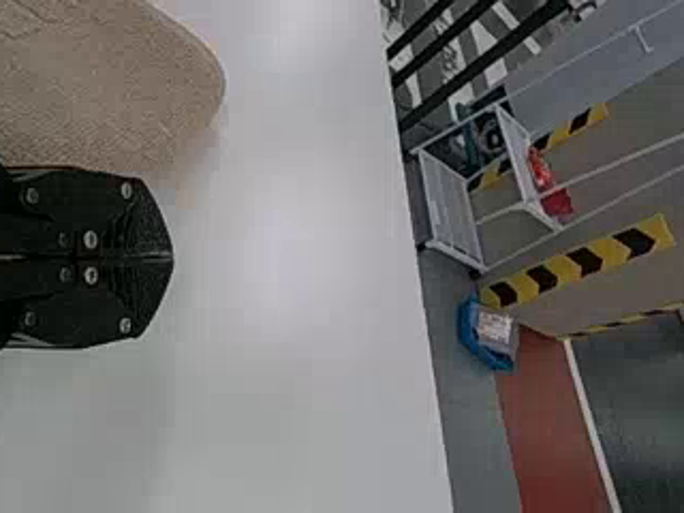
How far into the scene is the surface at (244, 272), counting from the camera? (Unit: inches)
roughly 11.6 inches
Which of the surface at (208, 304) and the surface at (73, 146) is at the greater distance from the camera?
the surface at (208, 304)
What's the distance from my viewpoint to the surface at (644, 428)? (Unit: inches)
roughly 122.1 inches
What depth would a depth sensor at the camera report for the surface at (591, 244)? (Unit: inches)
roughly 75.3 inches
